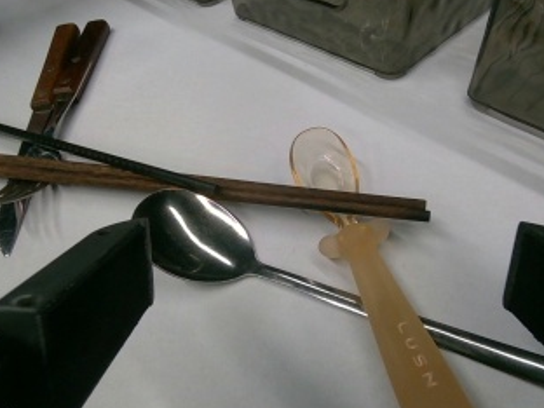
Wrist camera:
Question: Distance of pixel (185, 292) relative to pixel (47, 171)? Give it in cm. Format: JSON
Answer: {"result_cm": 10.2}

Question: Give the depth of pixel (6, 93) relative to the camera. Give it in cm. Format: JSON
Answer: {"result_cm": 27.2}

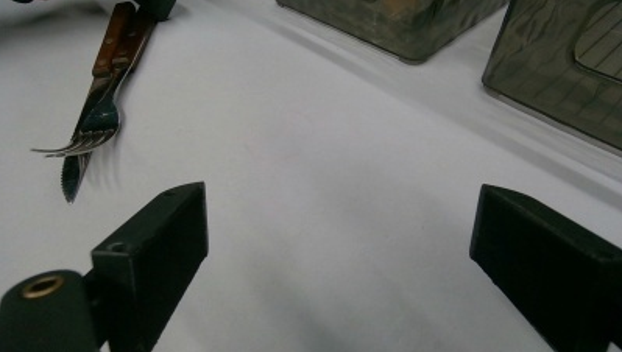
Question: Distance of pixel (159, 66) relative to pixel (607, 131)? Give it in cm. Format: JSON
Answer: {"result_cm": 26.7}

Question: Give the depth of pixel (225, 175) relative to the camera. Give it in cm. Format: JSON
Answer: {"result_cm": 17.2}

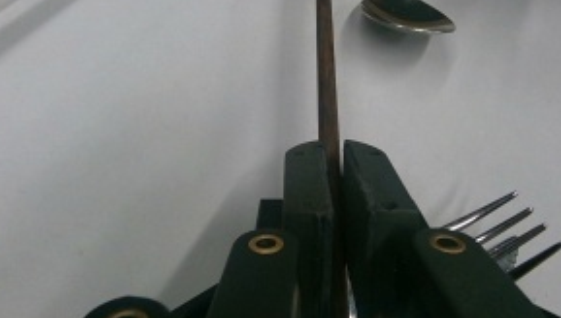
Question: Distance of pixel (274, 37) relative to pixel (443, 159)? Give it in cm. Format: JSON
Answer: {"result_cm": 7.6}

Question: Give the depth of pixel (134, 84) relative to the camera. Give it in cm. Format: JSON
Answer: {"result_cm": 14.1}

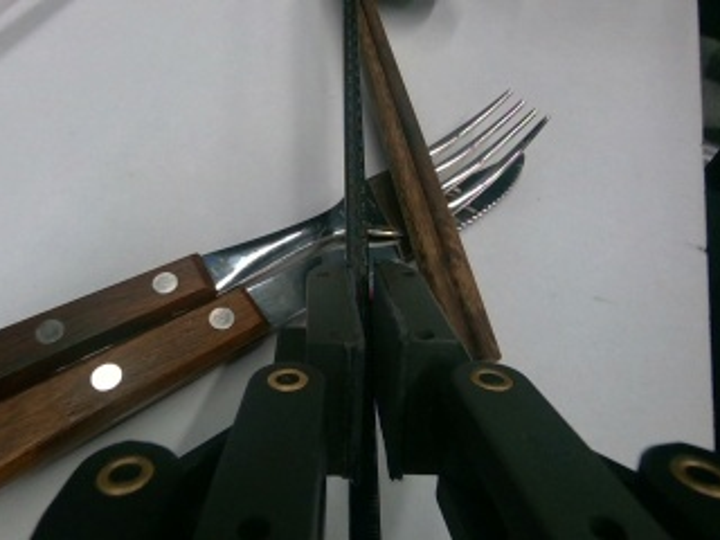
Question: Distance of pixel (232, 268) relative to pixel (340, 451)? Give it in cm. Format: JSON
Answer: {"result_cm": 6.1}

Question: Give the depth of pixel (604, 307) relative to the camera. Give it in cm. Format: JSON
Answer: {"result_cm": 14.6}

